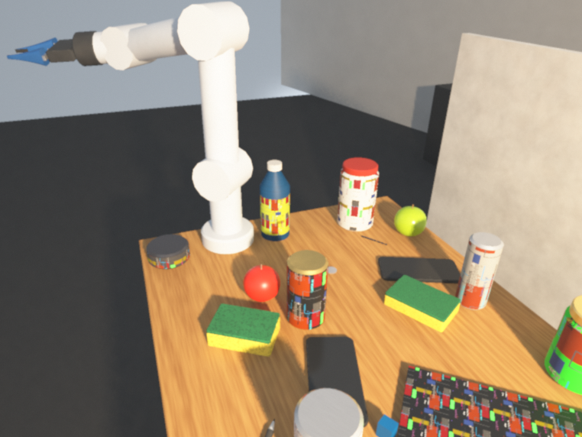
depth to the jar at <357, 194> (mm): 951
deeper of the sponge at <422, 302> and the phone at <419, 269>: phone
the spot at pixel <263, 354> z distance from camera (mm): 675
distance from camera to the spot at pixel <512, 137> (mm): 944
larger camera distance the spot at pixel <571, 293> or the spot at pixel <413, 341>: spot at pixel <571, 293>
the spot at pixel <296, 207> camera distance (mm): 2913
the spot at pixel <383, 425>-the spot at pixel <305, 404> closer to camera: spot at pixel <305, 404>
